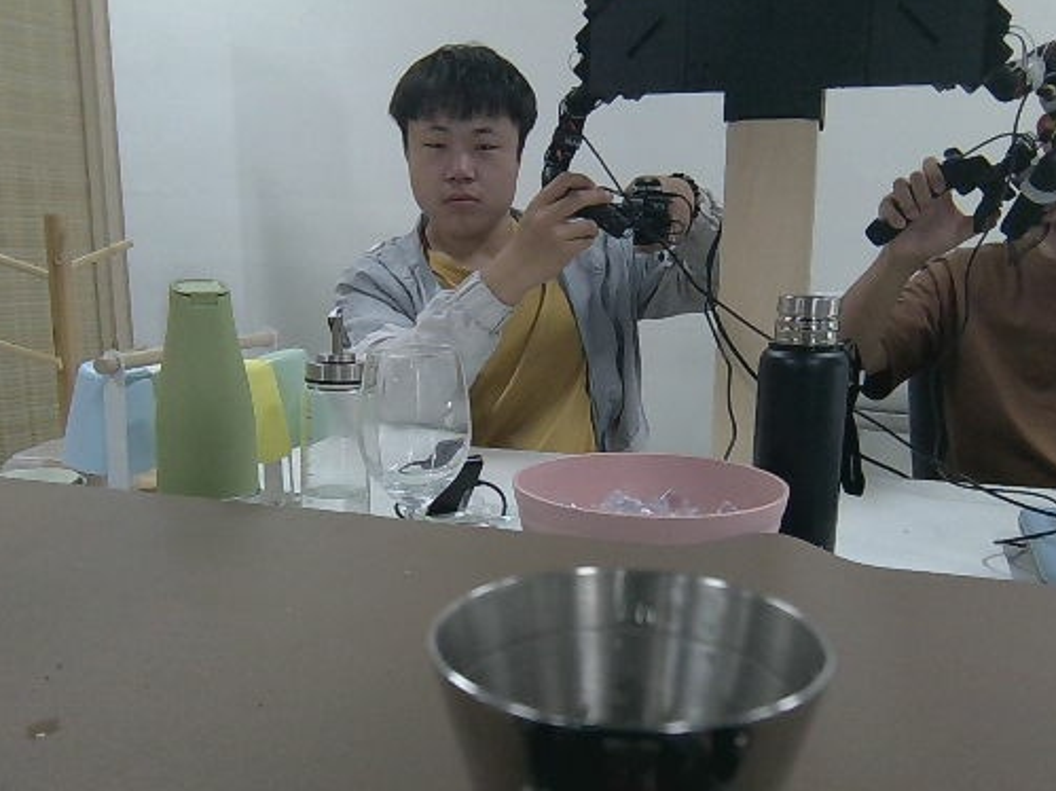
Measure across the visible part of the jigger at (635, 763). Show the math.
True size ≈ 3.5 cm
Opposite edges: (466, 763), (790, 763)
Apparent size = 790 − 466 = 324 px
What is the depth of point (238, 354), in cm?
69.4
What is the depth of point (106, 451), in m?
0.78
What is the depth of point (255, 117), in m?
2.59
